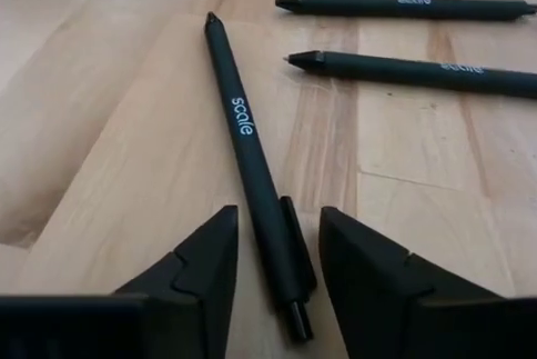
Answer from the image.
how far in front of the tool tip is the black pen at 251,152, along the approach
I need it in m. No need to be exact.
0.02
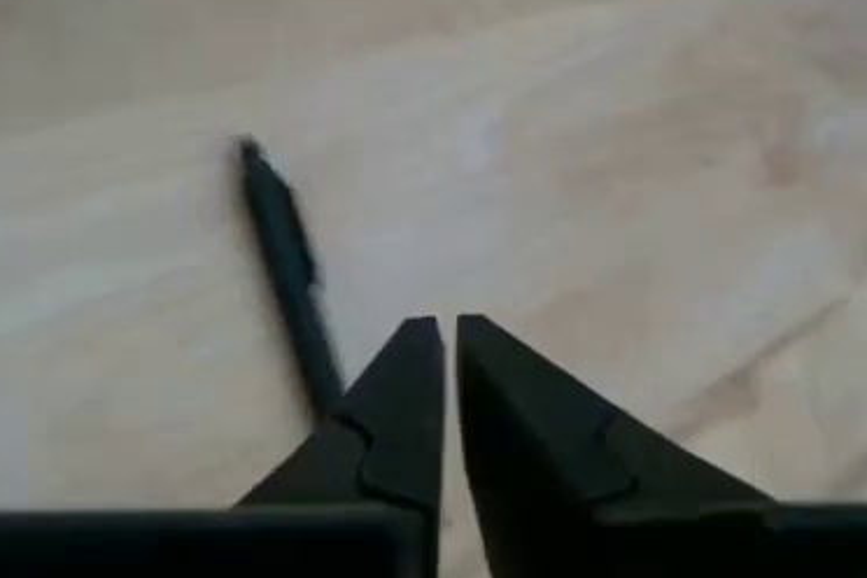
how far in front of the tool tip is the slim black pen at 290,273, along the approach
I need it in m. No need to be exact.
0.08
